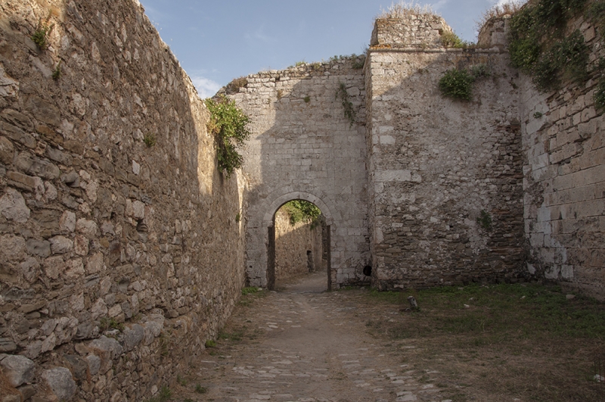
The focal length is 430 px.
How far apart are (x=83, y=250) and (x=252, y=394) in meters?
2.18

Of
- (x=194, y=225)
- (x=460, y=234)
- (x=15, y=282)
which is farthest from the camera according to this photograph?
(x=460, y=234)

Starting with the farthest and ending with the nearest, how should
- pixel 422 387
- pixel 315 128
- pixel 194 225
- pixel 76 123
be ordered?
pixel 315 128
pixel 194 225
pixel 422 387
pixel 76 123

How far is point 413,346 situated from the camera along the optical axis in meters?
5.77

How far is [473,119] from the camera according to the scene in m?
10.9

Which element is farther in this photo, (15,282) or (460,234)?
(460,234)

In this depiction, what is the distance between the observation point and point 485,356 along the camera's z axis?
5.02 m

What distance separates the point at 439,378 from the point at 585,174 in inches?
223

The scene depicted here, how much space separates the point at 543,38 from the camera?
364 inches

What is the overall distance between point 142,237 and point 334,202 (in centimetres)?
889

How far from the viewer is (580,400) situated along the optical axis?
360 centimetres

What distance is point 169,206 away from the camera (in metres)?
4.25

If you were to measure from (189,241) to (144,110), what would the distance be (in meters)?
1.77

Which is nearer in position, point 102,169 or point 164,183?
point 102,169

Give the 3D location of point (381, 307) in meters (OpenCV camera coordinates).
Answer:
(1.59, 2.15, 8.72)

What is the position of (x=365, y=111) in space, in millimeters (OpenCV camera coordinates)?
(1790, -2529, 12281)

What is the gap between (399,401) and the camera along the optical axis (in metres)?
3.79

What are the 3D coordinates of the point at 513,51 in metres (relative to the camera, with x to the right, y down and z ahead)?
(5.15, -3.65, 10.56)

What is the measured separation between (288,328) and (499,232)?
6122 millimetres

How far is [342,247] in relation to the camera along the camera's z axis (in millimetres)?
11969

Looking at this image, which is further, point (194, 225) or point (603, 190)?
point (603, 190)

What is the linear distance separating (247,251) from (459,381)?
846 centimetres

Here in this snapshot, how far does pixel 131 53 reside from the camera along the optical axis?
340 centimetres
